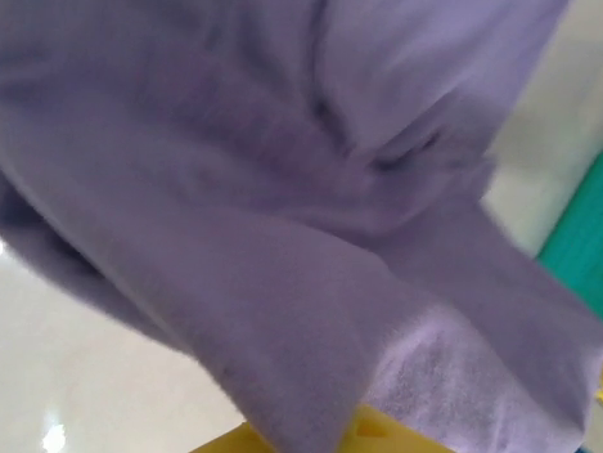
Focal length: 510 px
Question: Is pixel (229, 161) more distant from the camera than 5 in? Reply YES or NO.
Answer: YES

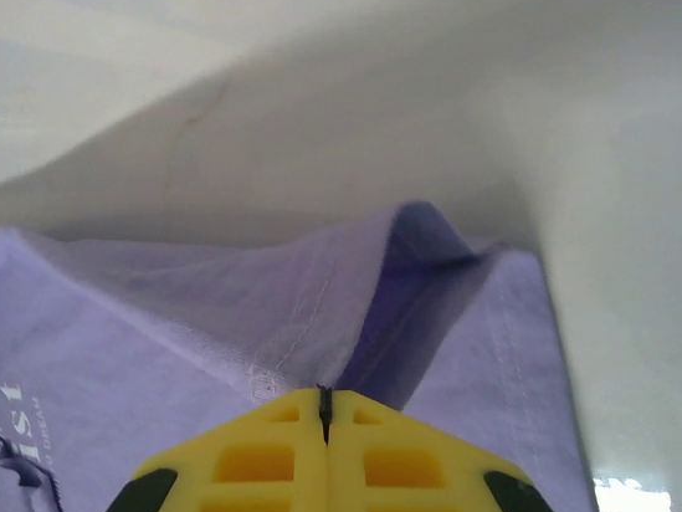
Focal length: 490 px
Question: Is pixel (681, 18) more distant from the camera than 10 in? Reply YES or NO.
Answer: NO

